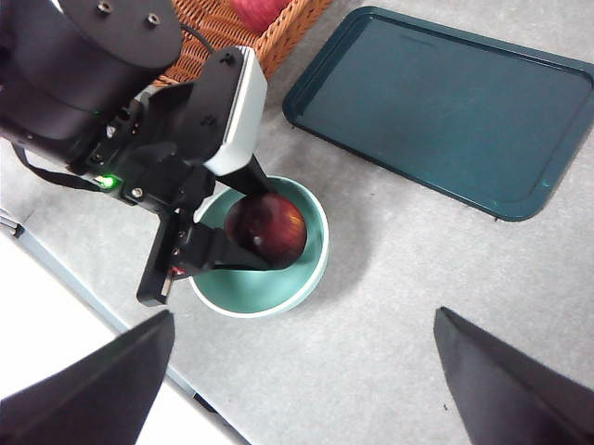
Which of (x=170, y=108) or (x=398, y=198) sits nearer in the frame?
(x=170, y=108)

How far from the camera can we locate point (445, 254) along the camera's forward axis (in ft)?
1.118

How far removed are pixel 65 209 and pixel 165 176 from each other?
0.314m

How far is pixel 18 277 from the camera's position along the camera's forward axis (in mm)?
458

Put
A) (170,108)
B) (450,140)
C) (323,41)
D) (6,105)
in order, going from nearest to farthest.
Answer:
(6,105)
(170,108)
(450,140)
(323,41)

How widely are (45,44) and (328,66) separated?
0.338 metres

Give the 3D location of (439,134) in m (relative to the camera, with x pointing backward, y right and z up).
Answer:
(-0.381, 0.123, 0.079)

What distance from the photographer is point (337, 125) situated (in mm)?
418

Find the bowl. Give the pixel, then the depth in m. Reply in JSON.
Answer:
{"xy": [317, 256], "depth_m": 0.333}

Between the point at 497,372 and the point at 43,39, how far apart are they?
0.181 meters

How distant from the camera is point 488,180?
35.0 cm

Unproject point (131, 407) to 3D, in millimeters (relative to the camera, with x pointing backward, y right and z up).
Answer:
(-98, -40, -43)

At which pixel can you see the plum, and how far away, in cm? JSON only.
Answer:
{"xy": [267, 227], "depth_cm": 29.5}

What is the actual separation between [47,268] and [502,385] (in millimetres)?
488

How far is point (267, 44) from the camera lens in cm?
40.8

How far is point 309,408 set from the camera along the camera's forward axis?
0.323 m

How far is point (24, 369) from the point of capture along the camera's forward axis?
1.340ft

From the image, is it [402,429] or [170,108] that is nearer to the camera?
[170,108]

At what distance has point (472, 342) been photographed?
9.8cm

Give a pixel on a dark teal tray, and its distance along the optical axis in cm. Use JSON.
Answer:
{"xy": [445, 102], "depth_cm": 39.3}
